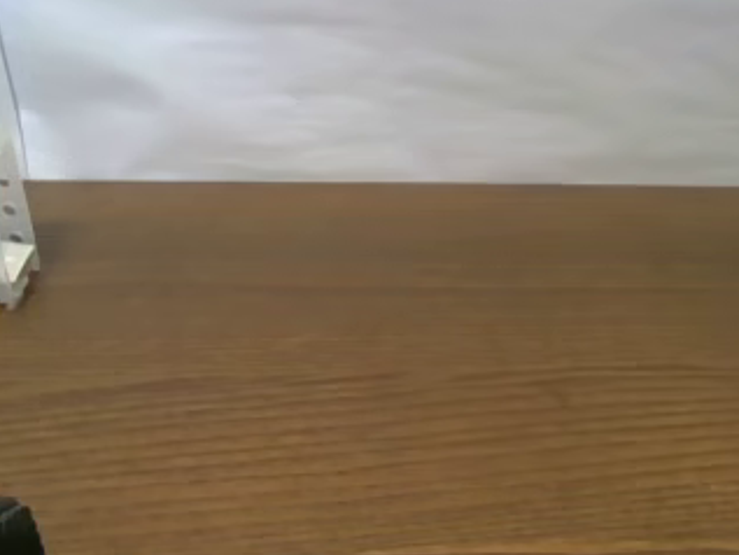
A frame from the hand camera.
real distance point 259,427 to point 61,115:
34.4 centimetres.
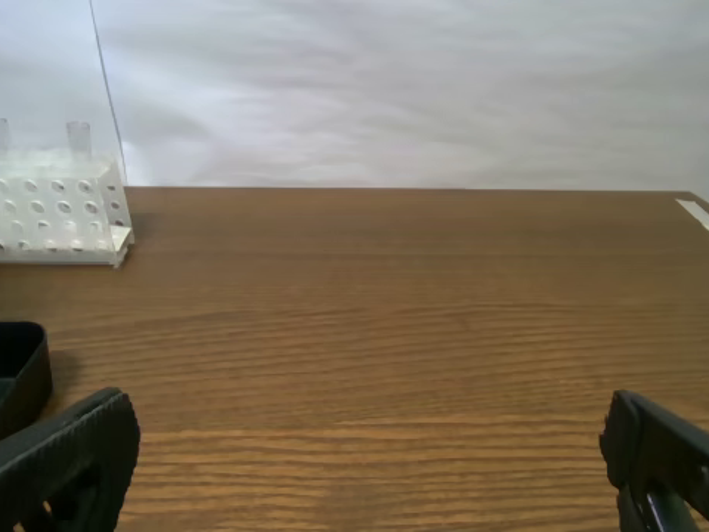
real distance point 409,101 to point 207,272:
31.8 centimetres.
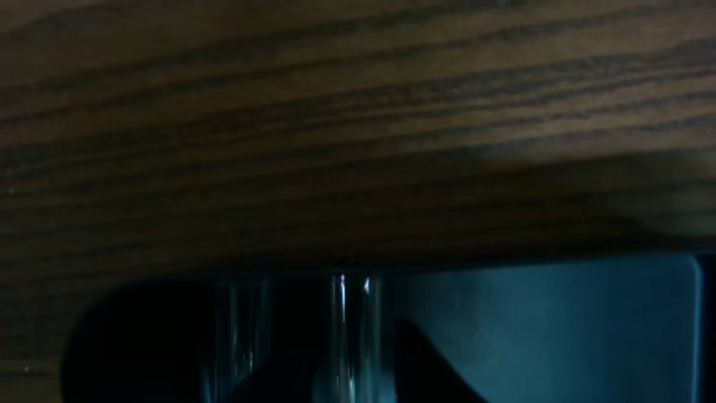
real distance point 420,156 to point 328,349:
7.0 centimetres.
